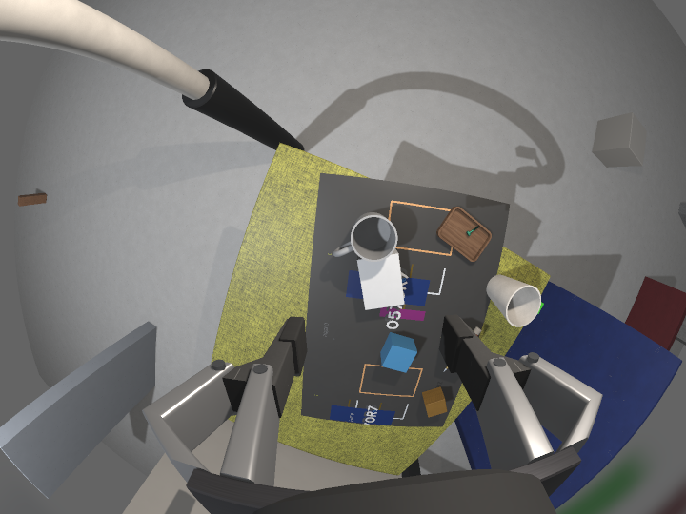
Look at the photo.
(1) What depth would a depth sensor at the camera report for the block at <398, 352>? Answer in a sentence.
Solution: Looking through the camera, the block at <398, 352> is about 18.2 in away.
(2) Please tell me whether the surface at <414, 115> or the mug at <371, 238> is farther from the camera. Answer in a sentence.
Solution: In this photo, of the surface at <414, 115> and the mug at <371, 238>, the more distant one is the surface at <414, 115>.
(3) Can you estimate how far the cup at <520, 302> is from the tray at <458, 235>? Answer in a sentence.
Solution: The tray at <458, 235> and the cup at <520, 302> are 7.0 in apart.
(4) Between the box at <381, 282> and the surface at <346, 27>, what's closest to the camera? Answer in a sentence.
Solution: Comparing how far the box at <381, 282> and the surface at <346, 27> are from the camera, the nearer is the box at <381, 282>.
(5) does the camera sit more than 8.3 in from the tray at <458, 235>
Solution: yes
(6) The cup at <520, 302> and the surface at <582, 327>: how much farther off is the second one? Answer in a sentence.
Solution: The depth gap between the cup at <520, 302> and the farther surface at <582, 327> is 6.4 in.
